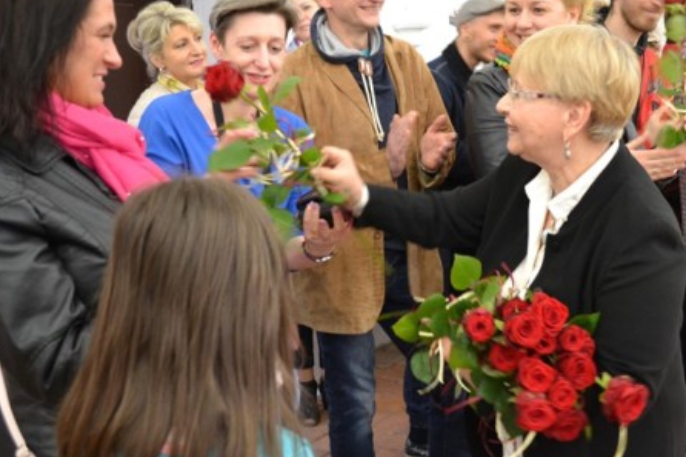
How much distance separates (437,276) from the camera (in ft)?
9.90

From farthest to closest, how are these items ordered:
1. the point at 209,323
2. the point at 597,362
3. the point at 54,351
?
the point at 597,362
the point at 54,351
the point at 209,323

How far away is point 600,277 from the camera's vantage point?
5.94 ft

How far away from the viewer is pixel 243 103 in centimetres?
244

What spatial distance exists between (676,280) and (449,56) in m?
2.38

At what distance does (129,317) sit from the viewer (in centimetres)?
124

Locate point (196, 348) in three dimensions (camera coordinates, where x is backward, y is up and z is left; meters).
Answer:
(-1.22, -0.18, 0.22)

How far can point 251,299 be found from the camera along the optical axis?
48.3 inches

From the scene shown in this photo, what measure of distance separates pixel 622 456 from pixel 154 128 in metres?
1.58

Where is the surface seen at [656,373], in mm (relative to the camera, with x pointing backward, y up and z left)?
(-1762, -318, -689)

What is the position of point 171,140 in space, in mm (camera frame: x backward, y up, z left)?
(-2433, 262, 509)

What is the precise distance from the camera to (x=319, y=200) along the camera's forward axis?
92.2 inches

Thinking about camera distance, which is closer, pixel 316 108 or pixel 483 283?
pixel 483 283

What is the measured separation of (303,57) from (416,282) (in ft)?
3.02

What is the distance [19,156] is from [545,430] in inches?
46.5

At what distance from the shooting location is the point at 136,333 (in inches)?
48.6

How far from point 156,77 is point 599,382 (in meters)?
3.46

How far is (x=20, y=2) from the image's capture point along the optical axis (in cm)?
154

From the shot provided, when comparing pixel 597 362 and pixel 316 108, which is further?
pixel 316 108

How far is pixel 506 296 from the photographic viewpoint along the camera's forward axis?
181 cm

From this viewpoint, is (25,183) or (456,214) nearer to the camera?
(25,183)

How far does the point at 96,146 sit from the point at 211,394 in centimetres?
69

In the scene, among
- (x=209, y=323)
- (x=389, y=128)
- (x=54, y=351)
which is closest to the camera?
(x=209, y=323)
